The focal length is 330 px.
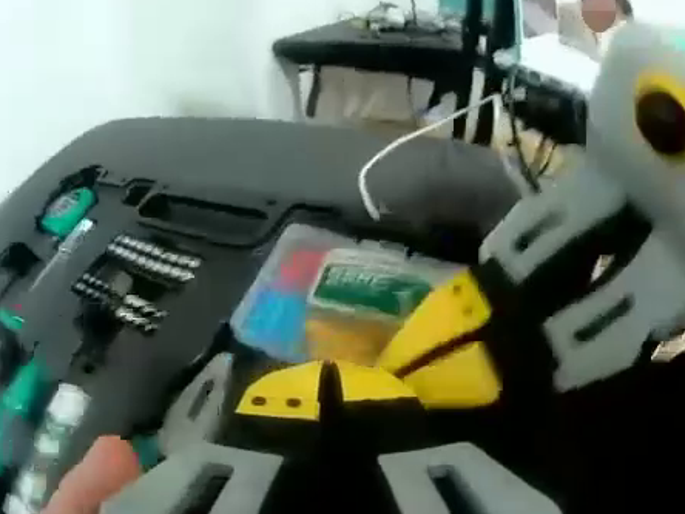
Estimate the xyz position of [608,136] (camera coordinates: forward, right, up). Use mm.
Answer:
(76, 89, 36)

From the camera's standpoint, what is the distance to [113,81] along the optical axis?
17.92 inches

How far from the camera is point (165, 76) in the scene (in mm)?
580

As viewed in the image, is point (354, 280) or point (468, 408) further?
point (354, 280)

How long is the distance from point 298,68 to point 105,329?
1.159 meters

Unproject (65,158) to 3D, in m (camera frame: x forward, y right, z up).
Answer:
(0.342, -0.417, 0.132)

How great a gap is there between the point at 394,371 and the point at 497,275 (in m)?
0.050

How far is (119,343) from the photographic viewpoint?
0.458 feet

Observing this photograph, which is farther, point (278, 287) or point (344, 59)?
point (344, 59)

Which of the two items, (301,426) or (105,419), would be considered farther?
(105,419)

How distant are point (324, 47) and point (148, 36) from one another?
0.574 meters

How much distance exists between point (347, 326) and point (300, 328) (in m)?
0.022

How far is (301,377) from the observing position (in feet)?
0.317

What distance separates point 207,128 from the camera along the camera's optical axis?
14.43 inches

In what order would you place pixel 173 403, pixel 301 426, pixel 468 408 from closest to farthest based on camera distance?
pixel 301 426, pixel 468 408, pixel 173 403

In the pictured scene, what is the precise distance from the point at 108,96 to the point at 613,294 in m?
0.738

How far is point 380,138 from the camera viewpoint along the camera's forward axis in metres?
0.335

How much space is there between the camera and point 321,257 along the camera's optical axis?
180 mm

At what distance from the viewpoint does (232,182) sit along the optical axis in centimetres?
26.2

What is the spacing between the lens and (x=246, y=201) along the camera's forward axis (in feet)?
0.684

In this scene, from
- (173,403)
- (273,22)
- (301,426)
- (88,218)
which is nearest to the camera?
(301,426)

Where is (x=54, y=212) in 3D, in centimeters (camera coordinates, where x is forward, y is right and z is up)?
(20.8, -26.0, 3.0)

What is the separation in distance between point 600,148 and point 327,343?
13.7 cm
